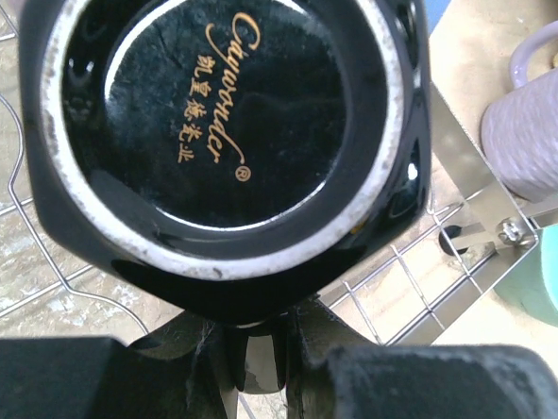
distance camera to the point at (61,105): 6.8 cm.
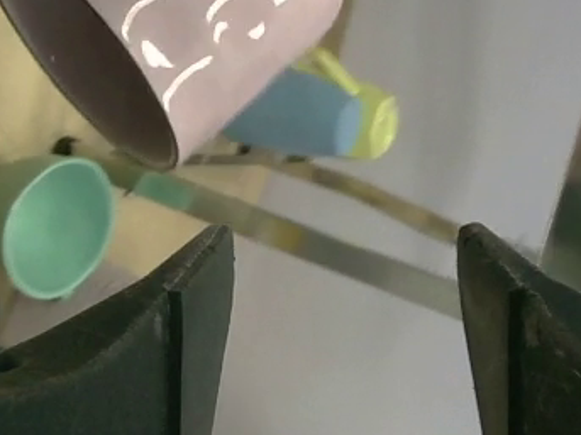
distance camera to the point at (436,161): 74.1 cm.
